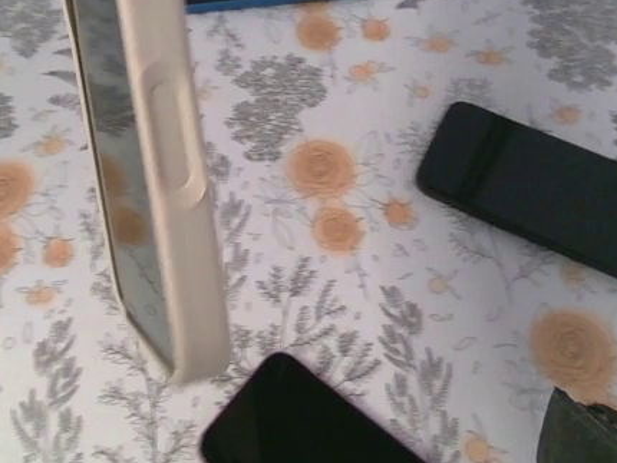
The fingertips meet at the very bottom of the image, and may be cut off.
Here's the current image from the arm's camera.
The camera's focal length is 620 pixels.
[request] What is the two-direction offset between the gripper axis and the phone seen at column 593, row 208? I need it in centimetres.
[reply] Right 18.7cm, down 7.0cm.
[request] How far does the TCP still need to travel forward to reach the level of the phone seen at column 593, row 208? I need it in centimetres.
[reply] Approx. 25.8cm.
